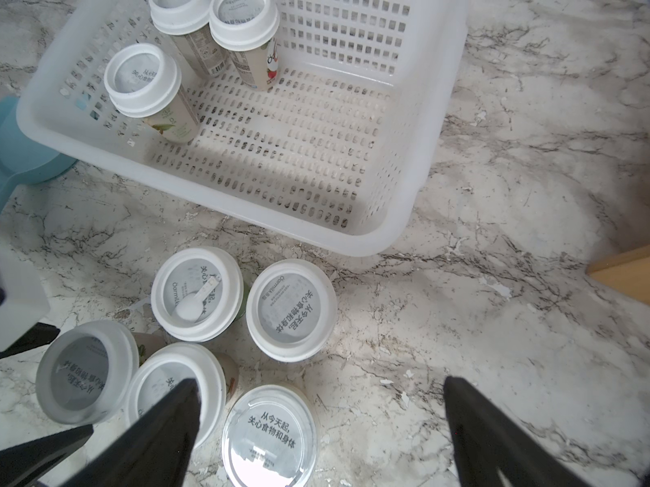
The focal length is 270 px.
> From the camera, how far is the yogurt cup at pixel (146, 92)? Round it.
~25 centimetres.
> sideways offset the white plastic basket at pixel (309, 158) vs gripper
Round it.
1 centimetre left.
> How far do I need to slide sideways to line up with the yogurt cup at pixel (146, 92)? Round it.
16 centimetres left.
> What is the separation between the fingertips and the small white spoon at pixel (189, 308)? Round it.
~15 centimetres.
